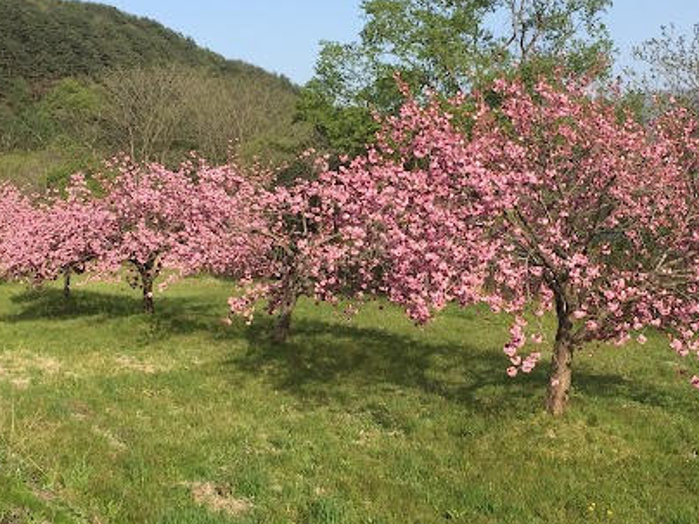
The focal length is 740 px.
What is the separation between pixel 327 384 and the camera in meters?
18.6

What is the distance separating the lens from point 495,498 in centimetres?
1096

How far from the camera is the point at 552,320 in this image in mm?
31586

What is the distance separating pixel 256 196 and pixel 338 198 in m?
4.06

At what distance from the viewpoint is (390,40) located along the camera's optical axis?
149 ft

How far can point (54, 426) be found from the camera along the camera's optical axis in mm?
13192

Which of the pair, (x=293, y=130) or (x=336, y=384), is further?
(x=293, y=130)

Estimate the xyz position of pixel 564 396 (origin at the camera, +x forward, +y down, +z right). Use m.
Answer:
(14.53, 2.60, 4.22)

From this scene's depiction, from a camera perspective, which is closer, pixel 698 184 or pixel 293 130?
pixel 698 184

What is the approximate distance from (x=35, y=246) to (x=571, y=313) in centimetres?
2193

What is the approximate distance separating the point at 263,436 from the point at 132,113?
65039mm

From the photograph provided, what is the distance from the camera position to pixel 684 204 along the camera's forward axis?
13280mm

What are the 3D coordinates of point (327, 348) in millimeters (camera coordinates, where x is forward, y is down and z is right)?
(22419, 2515, -605)

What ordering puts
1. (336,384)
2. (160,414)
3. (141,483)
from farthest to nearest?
(336,384), (160,414), (141,483)

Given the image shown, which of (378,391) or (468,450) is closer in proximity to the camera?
(468,450)

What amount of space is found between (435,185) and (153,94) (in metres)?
65.1

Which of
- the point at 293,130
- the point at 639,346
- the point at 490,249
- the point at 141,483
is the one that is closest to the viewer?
the point at 141,483

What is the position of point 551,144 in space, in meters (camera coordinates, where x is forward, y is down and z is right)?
(13.76, -2.25, 3.84)

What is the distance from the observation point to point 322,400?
17.1 m

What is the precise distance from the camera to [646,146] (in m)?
13.8

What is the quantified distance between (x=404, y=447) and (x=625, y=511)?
431cm

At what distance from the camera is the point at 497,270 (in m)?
13.9

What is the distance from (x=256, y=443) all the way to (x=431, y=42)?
118 feet
